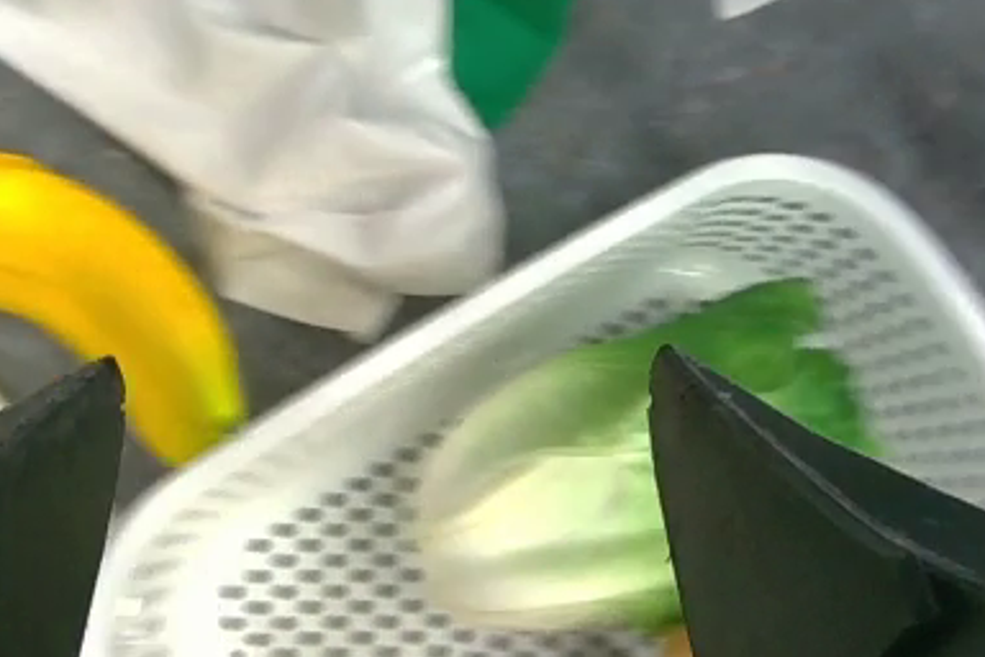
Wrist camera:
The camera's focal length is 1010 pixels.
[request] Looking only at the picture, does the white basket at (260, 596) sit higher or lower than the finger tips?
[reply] lower
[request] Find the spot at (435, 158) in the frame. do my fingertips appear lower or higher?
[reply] lower
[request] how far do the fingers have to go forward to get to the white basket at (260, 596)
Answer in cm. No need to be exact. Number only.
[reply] 7
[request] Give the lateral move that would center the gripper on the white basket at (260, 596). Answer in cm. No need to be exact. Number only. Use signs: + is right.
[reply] -5
